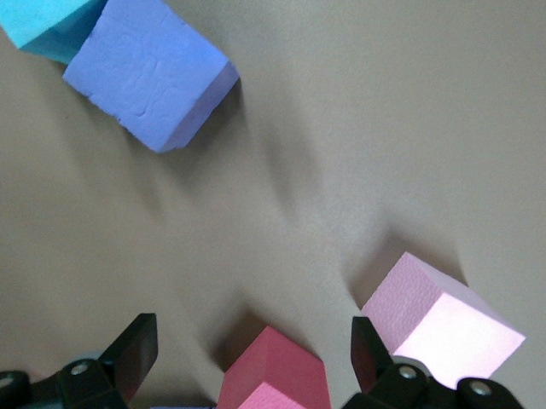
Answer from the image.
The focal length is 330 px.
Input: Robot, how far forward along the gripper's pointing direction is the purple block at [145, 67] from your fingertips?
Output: 0.6 cm.
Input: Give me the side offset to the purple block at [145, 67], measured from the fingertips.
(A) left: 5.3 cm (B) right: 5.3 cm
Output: (A) left: 5.3 cm
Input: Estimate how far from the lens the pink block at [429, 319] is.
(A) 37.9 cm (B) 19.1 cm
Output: (B) 19.1 cm
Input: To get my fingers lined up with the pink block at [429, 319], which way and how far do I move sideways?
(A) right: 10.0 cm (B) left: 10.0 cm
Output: (A) right: 10.0 cm
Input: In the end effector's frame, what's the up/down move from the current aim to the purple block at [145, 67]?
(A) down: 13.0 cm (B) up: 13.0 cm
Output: (B) up: 13.0 cm
